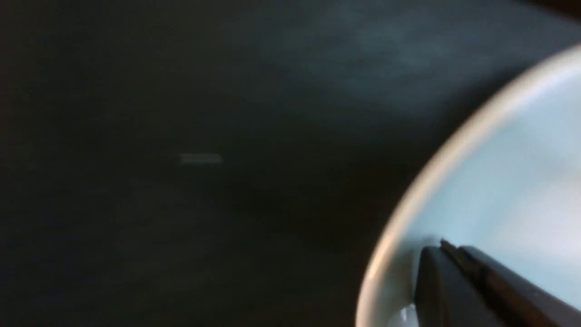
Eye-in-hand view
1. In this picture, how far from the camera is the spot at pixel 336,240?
Approximately 0.143 m.
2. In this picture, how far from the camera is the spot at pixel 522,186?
Approximately 0.127 m.
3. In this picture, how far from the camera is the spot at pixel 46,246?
Approximately 0.161 m.
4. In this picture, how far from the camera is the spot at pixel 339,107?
Approximately 0.139 m.
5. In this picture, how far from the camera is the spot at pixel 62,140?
Approximately 0.155 m.
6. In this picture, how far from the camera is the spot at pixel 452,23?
Approximately 0.130 m.
